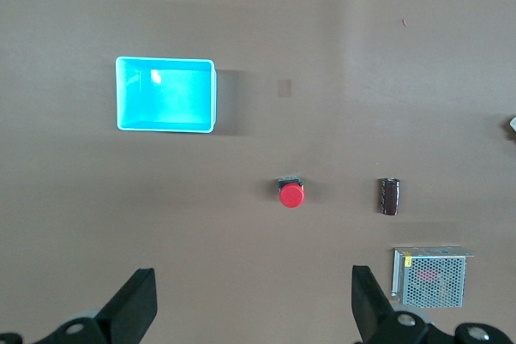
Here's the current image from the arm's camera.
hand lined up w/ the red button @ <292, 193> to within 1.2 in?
No.
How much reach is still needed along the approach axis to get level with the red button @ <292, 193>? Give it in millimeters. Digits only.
351
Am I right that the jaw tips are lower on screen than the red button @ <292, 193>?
Yes.
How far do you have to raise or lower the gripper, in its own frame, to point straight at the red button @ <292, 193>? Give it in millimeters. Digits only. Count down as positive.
37
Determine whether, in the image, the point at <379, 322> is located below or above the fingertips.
Below.
